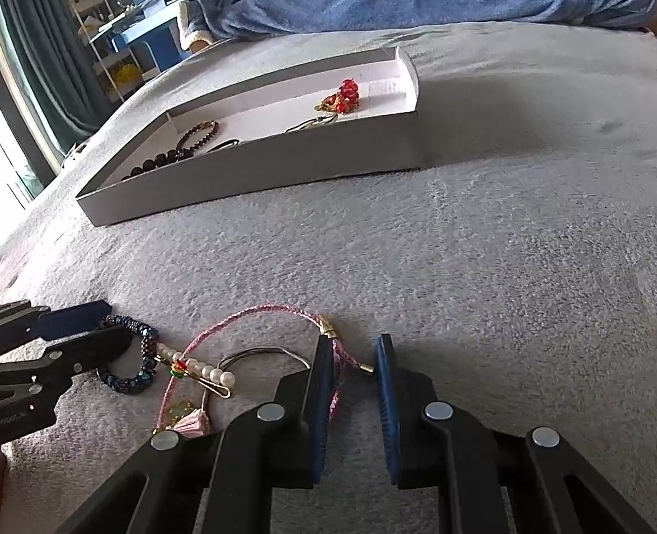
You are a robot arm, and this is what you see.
Let me know the depth of the surface at (334, 108). -> Looks like 278 mm.
Which one's further back, the surface at (280, 200) or the surface at (209, 309)? -> It's the surface at (280, 200).
Could you tell me how far apart the surface at (99, 210) and the surface at (358, 43) really are? -> I'd say 494 mm.
Say how far the surface at (209, 309) is from the surface at (628, 396). -> ~183 mm
Distance from the surface at (512, 195) to the surface at (334, 108)? -> Around 180 mm.
